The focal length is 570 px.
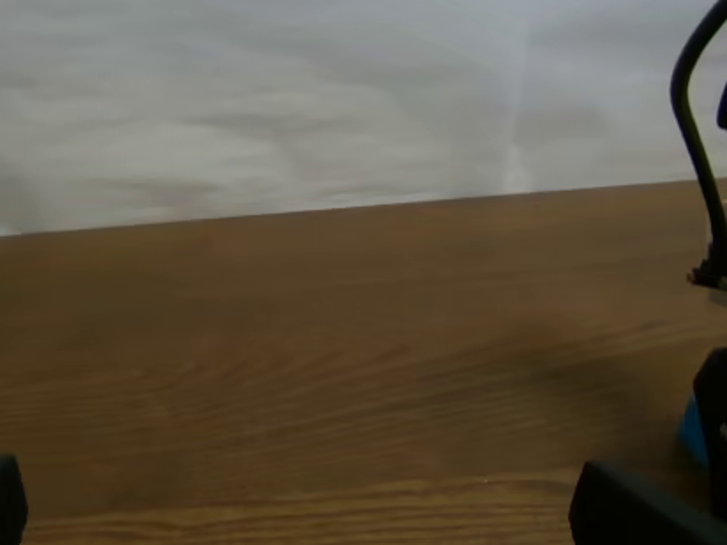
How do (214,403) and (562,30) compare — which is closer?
(214,403)

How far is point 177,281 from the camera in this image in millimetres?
499

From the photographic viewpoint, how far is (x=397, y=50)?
0.578 m

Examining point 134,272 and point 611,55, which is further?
point 611,55

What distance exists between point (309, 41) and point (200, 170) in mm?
170

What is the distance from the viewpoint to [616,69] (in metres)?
0.626

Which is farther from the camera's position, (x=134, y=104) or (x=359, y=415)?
(x=134, y=104)

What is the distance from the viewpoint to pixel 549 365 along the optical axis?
1.326ft

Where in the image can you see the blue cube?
(692, 431)

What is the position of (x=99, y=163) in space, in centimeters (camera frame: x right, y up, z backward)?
(-27.0, 11.2, -55.7)

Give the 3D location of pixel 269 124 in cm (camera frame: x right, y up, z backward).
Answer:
(-9.8, 15.3, -58.5)

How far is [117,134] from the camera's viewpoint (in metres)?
0.550

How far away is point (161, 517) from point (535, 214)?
48.2 centimetres

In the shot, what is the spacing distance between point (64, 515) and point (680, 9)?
0.688 meters

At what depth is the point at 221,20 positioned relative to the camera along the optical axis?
526 millimetres

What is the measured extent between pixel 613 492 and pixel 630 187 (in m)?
0.666

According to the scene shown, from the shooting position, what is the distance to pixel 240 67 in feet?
1.808

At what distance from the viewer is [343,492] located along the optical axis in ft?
0.994
